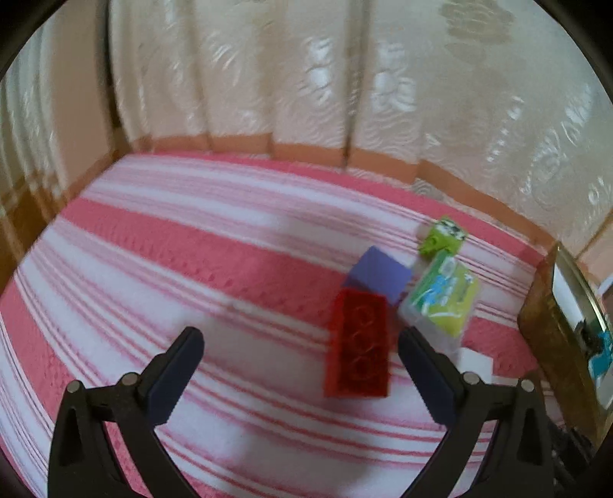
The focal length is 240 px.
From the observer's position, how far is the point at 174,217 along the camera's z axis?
0.21 meters

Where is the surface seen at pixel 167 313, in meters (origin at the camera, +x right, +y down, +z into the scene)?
(-0.094, 0.036, 0.144)

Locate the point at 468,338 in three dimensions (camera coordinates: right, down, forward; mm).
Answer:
(137, 62, 146)

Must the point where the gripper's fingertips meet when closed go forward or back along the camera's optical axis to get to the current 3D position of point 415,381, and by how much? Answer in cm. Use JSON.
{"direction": "back", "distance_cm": 4.7}

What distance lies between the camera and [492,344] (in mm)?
142

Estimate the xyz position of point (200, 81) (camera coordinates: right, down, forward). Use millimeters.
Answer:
(-129, -234, 217)

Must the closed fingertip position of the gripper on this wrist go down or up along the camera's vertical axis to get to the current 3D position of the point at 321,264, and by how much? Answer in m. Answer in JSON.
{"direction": "up", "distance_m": 0.032}

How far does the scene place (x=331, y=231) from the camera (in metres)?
0.21

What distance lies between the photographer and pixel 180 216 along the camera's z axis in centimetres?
21.0

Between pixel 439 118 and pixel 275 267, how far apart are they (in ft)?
0.86

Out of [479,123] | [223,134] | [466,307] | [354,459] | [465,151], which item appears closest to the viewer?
[354,459]

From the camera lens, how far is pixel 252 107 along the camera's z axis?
246 millimetres

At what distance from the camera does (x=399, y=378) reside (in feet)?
0.42

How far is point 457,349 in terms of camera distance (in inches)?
4.79

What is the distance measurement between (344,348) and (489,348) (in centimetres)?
14.3

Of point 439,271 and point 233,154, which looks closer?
point 439,271

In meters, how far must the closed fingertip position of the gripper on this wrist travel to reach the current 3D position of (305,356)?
0.02

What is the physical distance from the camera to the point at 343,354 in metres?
0.11

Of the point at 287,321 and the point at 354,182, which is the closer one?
the point at 287,321

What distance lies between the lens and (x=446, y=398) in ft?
0.20

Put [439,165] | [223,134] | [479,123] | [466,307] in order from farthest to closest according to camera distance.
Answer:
[223,134] → [439,165] → [479,123] → [466,307]

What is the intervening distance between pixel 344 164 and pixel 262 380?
0.849 feet

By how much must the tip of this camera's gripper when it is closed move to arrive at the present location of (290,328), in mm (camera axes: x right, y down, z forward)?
(-6, 8, 16)

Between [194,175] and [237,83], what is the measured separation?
130 millimetres

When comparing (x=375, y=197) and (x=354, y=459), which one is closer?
(x=354, y=459)

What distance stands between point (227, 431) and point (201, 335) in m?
0.06
